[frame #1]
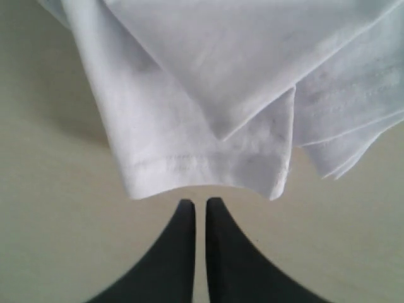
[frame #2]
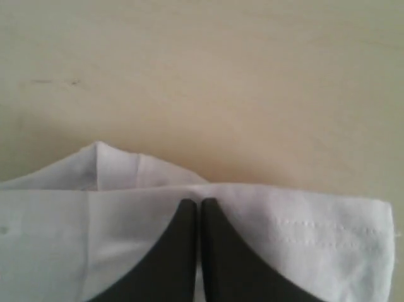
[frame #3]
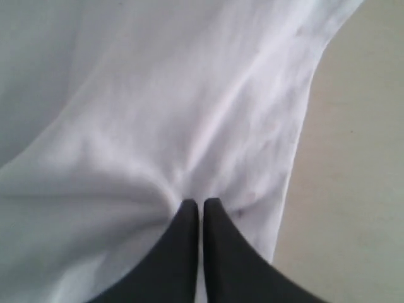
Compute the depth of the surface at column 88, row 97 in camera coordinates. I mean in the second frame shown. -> 6.1 inches
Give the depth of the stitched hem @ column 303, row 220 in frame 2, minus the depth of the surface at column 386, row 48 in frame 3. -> -1.1 inches
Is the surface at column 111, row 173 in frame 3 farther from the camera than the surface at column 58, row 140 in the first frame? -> no
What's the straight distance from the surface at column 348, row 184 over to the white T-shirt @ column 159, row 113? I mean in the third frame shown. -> 3.9 inches
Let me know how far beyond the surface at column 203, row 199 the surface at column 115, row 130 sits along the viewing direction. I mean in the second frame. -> 1.4 inches
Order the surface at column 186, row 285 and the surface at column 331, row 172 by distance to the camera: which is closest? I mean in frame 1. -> the surface at column 186, row 285
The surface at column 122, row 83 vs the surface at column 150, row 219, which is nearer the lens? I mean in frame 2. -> the surface at column 150, row 219
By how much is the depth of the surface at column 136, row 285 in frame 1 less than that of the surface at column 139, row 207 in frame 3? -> 2.4 inches
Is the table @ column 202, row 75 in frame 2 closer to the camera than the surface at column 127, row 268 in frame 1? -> yes
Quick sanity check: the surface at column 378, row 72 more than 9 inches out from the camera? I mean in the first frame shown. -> no
